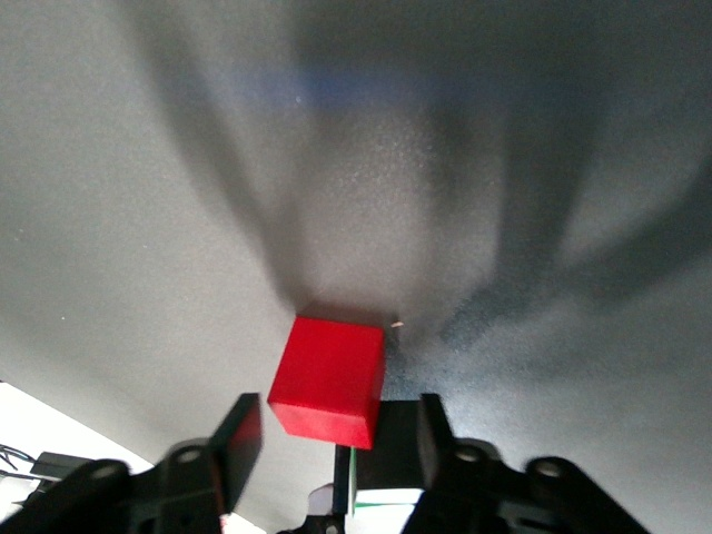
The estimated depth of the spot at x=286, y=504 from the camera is 0.516 m.
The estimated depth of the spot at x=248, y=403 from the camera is 0.147 m.
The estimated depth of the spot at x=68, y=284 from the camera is 0.182 m.
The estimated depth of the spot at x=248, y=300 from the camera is 0.162 m.
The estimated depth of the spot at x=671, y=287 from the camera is 0.115 m.
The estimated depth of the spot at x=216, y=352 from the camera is 0.205 m.
